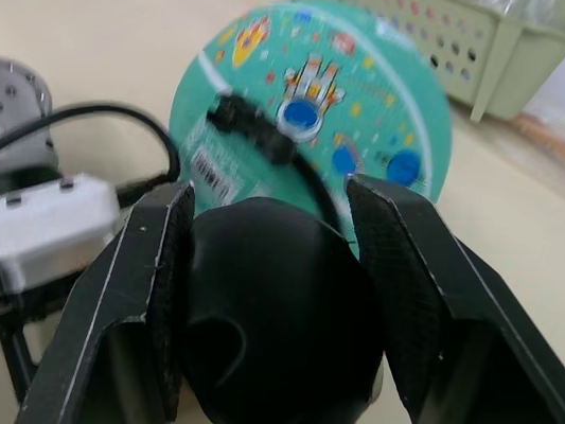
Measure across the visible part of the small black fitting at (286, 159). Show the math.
Physical span ~ 6.9 cm
Edge pixels: (218, 101), (331, 197)
Span in the image = sqrt((331 - 218)**2 + (197 - 101)**2) = 148 px
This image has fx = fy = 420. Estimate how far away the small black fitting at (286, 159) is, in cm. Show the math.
Distance from the camera = focal length * physical span / span in the image = 420 * 6.9 / 148 = 19.6 cm
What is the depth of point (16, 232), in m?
0.152
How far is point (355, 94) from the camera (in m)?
0.197
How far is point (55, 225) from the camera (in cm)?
15.8
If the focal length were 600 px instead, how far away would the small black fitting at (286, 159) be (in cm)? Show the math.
Distance from the camera = focal length * physical span / span in the image = 600 * 6.9 / 148 = 28.0 cm
